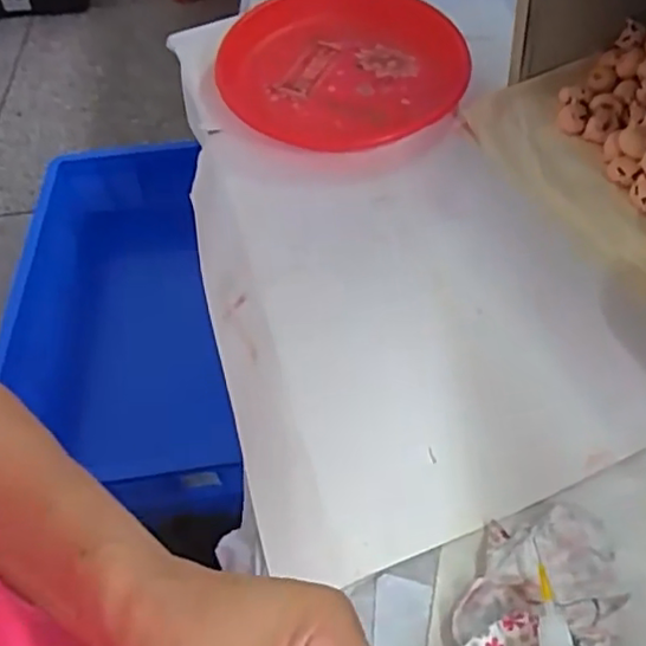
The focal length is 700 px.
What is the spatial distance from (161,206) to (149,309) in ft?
0.635

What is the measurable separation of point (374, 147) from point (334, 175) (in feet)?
0.146

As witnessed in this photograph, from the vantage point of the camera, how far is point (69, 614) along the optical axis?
0.312 meters

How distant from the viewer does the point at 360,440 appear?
1.762 feet

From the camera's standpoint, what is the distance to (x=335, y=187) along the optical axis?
0.597 metres

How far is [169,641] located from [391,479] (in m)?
0.286

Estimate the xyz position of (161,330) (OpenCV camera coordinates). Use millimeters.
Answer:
(-264, 8, 1200)

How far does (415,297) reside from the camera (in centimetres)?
55.4

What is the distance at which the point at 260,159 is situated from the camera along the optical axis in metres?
0.634

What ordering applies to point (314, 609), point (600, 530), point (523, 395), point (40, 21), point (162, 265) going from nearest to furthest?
point (314, 609), point (600, 530), point (523, 395), point (162, 265), point (40, 21)

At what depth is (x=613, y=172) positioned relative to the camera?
0.545 metres

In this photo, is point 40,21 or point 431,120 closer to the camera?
point 431,120

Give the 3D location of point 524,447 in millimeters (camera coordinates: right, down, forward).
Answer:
(147, 90, 510)

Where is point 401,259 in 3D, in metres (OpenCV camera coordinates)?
(0.065, -0.053, 0.566)

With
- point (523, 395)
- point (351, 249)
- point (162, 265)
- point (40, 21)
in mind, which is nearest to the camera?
point (523, 395)

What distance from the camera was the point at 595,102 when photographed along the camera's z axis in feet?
1.925

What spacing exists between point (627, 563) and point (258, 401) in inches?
10.37

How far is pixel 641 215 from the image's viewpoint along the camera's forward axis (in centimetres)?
52.8

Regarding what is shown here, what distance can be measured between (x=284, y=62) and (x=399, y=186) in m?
0.209

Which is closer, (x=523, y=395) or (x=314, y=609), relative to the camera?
(x=314, y=609)

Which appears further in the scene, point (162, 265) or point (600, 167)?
point (162, 265)

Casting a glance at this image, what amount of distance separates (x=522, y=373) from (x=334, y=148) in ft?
0.858

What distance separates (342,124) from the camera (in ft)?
2.081
